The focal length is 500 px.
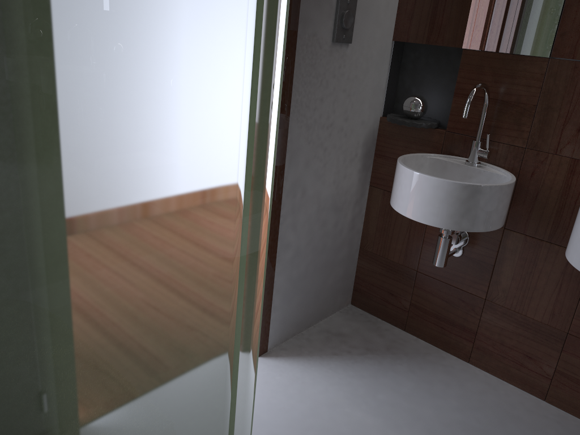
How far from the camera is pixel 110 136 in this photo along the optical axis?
47cm

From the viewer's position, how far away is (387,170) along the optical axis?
88.5 inches

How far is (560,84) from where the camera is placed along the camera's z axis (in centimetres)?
172

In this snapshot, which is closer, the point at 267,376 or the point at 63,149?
the point at 63,149

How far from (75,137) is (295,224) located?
5.16 feet

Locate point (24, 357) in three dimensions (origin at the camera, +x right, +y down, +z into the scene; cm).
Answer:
(-25, 13, 47)

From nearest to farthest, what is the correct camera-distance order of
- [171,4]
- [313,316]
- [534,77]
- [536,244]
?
[171,4] → [534,77] → [536,244] → [313,316]

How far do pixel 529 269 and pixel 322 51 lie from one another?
1.13 m

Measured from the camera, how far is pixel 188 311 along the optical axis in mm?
614

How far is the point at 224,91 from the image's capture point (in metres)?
0.55

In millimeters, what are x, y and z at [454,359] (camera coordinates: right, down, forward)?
(720, 621, 2198)

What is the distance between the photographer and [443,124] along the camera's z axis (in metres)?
2.15

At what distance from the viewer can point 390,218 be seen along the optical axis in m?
2.29

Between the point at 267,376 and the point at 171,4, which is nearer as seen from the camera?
the point at 171,4

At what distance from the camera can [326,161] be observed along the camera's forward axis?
2021 millimetres

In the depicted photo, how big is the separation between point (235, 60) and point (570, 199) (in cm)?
162

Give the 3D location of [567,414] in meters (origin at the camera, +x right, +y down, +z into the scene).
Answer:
(1.06, 0.76, 1.93)

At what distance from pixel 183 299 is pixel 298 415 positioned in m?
1.34

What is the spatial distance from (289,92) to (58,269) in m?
1.37

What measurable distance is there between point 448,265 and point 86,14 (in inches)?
77.1

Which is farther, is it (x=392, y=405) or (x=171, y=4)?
(x=392, y=405)

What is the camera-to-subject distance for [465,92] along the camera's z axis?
1945mm

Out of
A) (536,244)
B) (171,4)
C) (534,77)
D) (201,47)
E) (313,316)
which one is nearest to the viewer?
(171,4)
